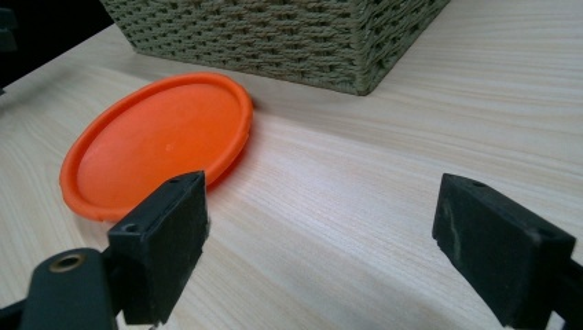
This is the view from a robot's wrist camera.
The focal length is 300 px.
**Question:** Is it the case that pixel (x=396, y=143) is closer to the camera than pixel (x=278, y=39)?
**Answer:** yes

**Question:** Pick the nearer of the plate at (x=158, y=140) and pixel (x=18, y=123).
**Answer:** the plate at (x=158, y=140)

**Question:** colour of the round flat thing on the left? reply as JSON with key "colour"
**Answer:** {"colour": "orange"}

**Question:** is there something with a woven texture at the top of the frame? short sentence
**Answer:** Yes, a woven basket-like object is at the top of the frame.

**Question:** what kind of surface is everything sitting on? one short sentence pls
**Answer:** It's a pale surface with a light wood-grain pattern.

